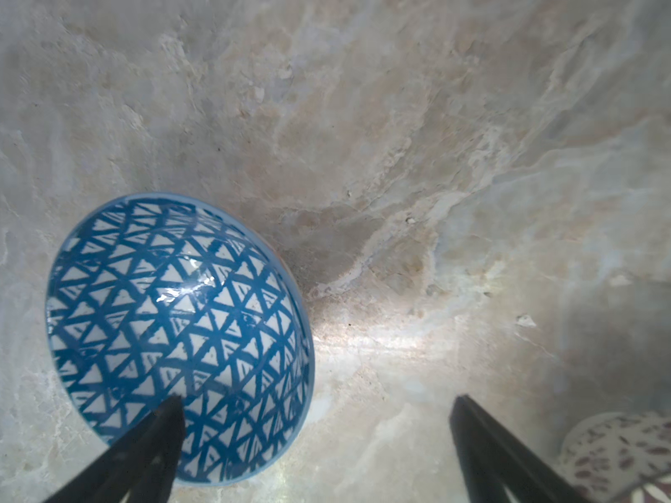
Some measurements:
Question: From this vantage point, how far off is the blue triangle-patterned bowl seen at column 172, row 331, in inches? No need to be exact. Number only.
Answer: 6

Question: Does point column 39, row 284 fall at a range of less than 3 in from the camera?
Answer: no

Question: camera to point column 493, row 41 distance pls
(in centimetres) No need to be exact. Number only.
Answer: 13

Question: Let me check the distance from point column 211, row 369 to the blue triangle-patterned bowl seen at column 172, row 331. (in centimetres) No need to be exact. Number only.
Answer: 3

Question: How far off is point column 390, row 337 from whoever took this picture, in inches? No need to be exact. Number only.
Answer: 6

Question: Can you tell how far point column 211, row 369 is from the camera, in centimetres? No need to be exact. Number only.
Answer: 15

